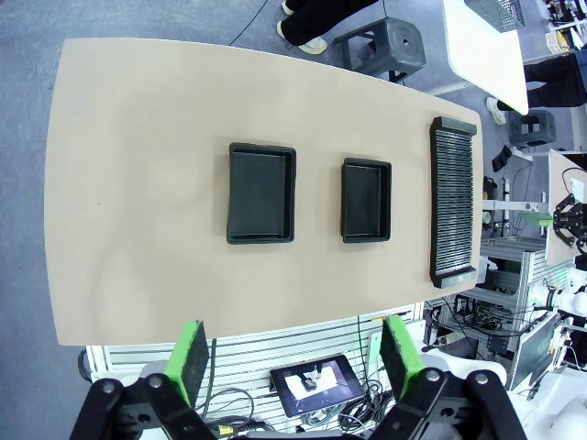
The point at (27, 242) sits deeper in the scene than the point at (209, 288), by 477mm.
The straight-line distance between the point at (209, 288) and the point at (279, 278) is 149mm.
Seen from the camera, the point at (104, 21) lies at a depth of 1143mm.
